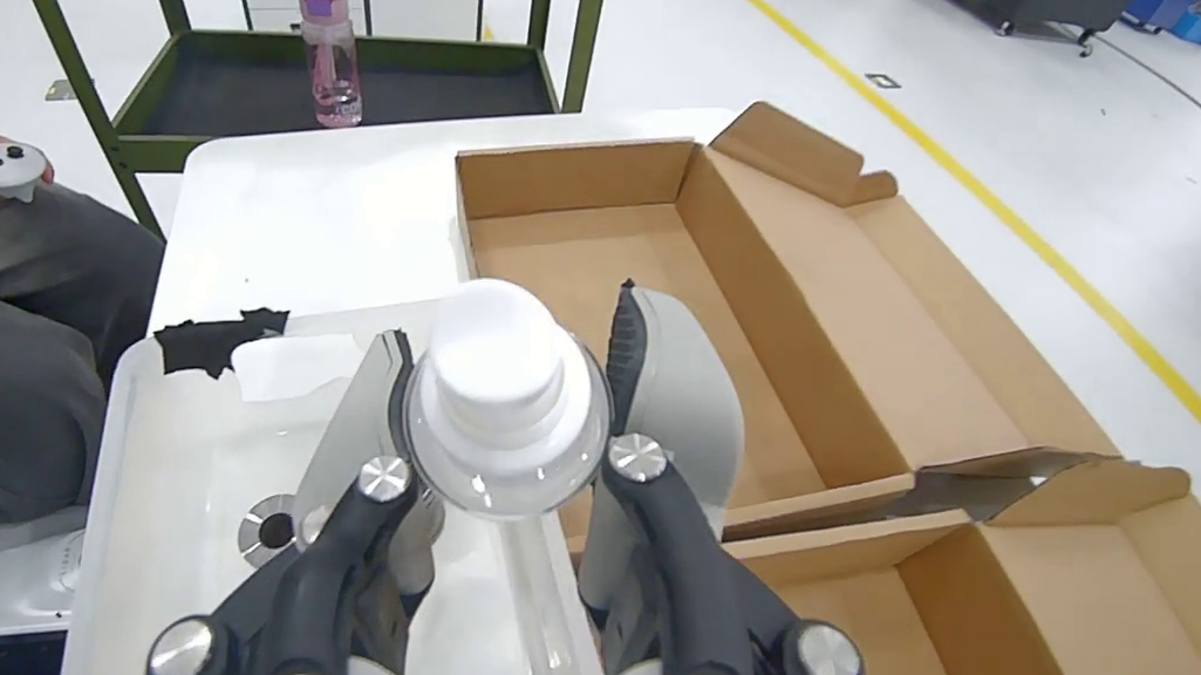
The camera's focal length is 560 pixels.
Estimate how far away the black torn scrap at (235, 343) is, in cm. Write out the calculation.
True span ~ 6.2 cm
Endpoints: (162, 356), (282, 336)
Apparent span = sqrt((282 - 162)**2 + (356 - 336)**2) = 122 px
Distance = focal length * true span / apparent span = 560 * 6.2 / 122 = 28.5 cm
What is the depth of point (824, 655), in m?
0.068
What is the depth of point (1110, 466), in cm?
28.5
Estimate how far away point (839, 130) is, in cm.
188.2
